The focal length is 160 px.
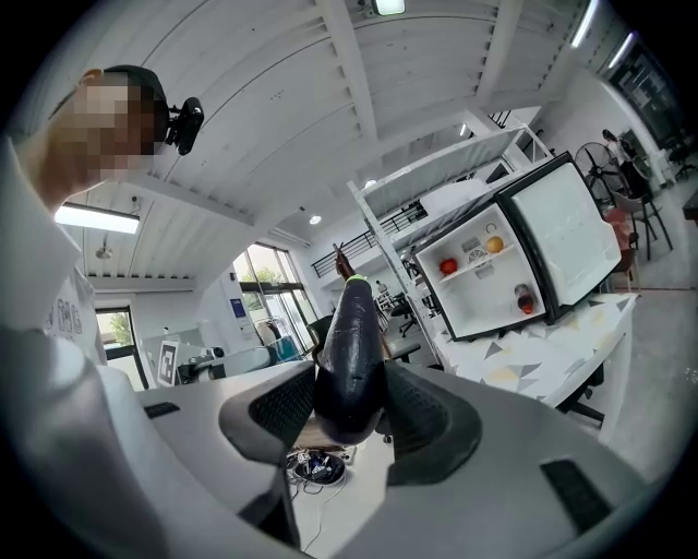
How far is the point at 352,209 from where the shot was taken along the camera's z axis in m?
6.697

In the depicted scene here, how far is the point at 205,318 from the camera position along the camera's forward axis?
2427mm

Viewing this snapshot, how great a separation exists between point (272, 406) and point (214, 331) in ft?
11.644

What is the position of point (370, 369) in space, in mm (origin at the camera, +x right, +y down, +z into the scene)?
(14, 58, 98)

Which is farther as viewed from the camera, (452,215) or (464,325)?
(452,215)

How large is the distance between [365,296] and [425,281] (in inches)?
24.85

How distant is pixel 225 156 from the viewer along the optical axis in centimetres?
110.7

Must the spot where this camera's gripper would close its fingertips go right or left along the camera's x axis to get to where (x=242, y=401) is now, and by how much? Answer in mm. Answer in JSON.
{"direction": "left", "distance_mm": 37}

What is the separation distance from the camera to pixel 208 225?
170.8 centimetres

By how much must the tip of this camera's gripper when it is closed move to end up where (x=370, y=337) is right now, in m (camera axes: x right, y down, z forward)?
(0.022, -0.012, 0.005)

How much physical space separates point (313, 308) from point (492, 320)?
6.233 m

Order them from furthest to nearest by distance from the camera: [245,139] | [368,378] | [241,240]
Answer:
[241,240], [245,139], [368,378]

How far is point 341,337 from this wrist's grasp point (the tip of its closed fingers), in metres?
0.014

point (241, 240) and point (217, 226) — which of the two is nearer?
point (217, 226)

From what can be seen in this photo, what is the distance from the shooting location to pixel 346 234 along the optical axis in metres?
6.929

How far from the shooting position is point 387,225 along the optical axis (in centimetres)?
607.2

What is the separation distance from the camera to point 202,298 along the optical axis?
2.523m

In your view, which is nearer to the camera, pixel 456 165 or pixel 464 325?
pixel 464 325

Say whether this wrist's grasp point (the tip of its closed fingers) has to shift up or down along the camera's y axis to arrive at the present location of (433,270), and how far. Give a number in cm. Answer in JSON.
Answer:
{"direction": "up", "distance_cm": 9.6}

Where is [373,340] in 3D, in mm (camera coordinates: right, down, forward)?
(17, 42, 111)

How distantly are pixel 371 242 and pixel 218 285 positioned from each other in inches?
215.29

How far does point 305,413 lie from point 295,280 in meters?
6.588

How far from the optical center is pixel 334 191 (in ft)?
17.303

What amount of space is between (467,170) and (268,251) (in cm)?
595.9

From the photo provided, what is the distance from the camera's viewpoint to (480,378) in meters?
0.380

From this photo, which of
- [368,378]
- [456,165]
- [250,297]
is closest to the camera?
[368,378]

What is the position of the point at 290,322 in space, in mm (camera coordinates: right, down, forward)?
(-1830, 1349, 4932)
